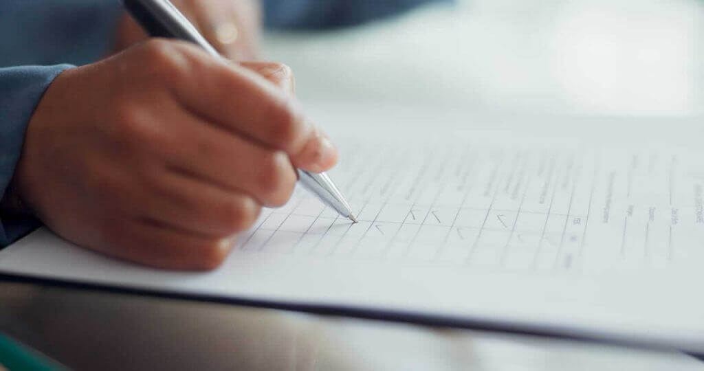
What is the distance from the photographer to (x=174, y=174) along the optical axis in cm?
28

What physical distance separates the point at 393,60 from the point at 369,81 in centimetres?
7

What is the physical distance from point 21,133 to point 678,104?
22.3 inches

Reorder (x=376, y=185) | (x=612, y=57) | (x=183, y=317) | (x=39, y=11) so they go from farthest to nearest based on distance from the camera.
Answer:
(x=612, y=57), (x=39, y=11), (x=376, y=185), (x=183, y=317)

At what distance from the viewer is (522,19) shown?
3.09 ft

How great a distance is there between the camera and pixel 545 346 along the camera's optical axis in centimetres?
35

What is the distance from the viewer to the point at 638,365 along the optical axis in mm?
338

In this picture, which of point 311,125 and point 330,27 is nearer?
point 311,125

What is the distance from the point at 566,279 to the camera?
0.28m

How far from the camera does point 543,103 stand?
2.02 ft

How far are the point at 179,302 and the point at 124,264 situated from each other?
0.16 feet

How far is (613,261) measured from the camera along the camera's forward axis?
29cm

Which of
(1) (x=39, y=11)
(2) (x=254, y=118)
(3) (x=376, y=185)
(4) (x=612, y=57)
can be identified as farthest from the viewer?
(4) (x=612, y=57)

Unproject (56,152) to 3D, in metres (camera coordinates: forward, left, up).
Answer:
(0.30, 0.14, 0.02)

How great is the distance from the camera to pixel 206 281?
29 cm

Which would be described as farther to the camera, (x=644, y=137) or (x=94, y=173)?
(x=644, y=137)

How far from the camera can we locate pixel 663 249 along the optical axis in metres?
0.31

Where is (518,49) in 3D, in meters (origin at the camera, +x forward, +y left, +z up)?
(0.77, -0.20, 0.16)

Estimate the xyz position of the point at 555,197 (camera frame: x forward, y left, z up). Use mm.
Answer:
(369, -117, -7)

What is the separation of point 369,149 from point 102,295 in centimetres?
22

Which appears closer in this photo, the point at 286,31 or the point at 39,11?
the point at 39,11

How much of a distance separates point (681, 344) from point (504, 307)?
0.07 m

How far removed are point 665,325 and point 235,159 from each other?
0.19m
